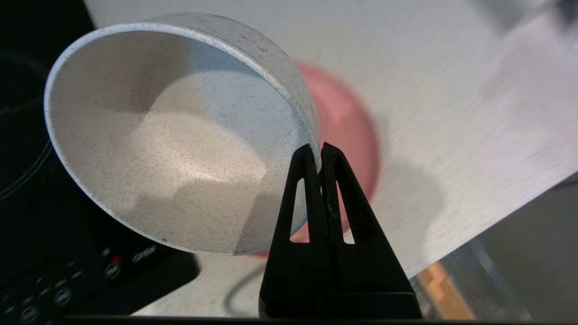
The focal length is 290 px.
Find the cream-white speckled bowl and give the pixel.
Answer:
(171,136)

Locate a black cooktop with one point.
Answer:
(40, 253)

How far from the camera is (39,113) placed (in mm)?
321

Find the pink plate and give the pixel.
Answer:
(352, 131)
